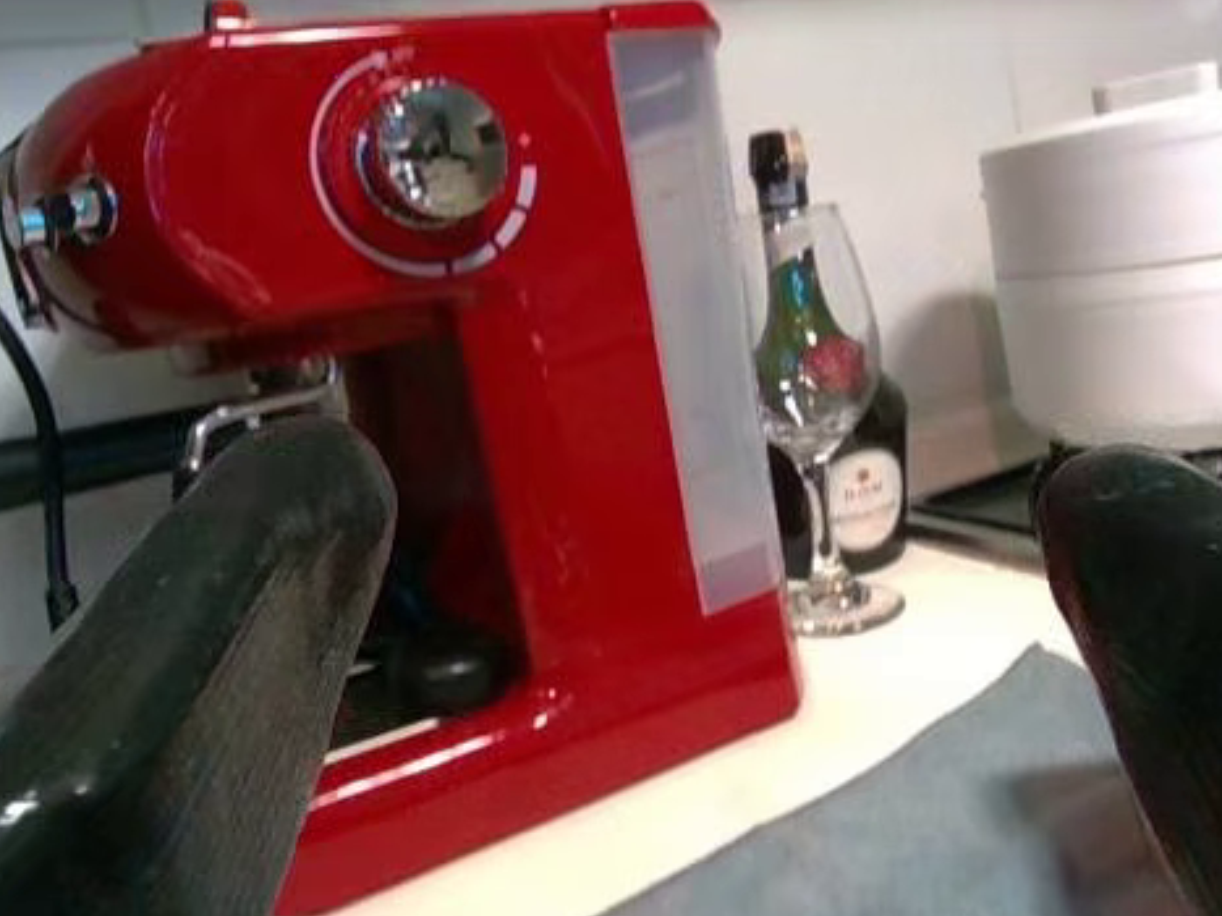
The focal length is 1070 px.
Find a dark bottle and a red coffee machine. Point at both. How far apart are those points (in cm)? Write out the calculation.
Dark bottle: at (867, 469), depth ≈ 57.1 cm
Red coffee machine: at (453, 229), depth ≈ 35.7 cm
Gap in the image plane ≈ 21.0 cm
Depth gap = 57.1 - 35.7 = 21.4 cm
Total distance = √(gap in the image plane² + depth gap²) = √(21.0² + 21.4²) = 30.0 cm
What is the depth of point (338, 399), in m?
0.42
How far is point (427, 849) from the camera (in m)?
0.36
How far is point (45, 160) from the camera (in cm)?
34.5
